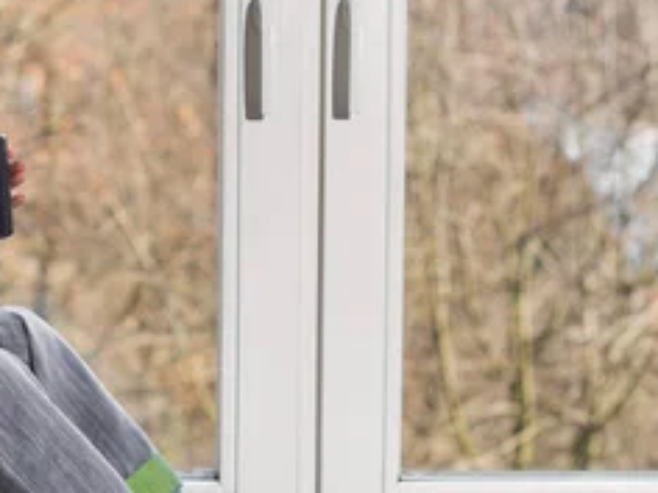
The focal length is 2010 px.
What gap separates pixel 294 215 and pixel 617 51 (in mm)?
356

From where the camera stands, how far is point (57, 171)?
1.98m

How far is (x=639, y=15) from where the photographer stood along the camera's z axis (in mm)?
1971

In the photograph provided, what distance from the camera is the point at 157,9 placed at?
6.42 ft

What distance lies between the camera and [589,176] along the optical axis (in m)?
1.99

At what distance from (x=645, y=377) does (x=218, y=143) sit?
488mm

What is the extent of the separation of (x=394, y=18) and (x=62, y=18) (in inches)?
12.7

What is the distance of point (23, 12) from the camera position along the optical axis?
1.96m

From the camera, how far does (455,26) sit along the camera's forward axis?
197 centimetres

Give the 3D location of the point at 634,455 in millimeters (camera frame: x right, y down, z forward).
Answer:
(307, 210, 2041)

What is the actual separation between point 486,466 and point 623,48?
1.45 ft

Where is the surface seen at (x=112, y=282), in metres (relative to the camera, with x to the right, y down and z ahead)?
(-0.21, 0.04, 2.00)

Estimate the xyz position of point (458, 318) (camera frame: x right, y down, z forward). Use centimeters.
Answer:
(13, 7, 201)

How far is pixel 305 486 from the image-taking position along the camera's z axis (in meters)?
2.00

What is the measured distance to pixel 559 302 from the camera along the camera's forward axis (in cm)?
201

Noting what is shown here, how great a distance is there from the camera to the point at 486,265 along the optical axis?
6.57ft

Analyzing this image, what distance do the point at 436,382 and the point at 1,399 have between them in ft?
1.59

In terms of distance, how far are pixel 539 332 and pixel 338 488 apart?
0.25m
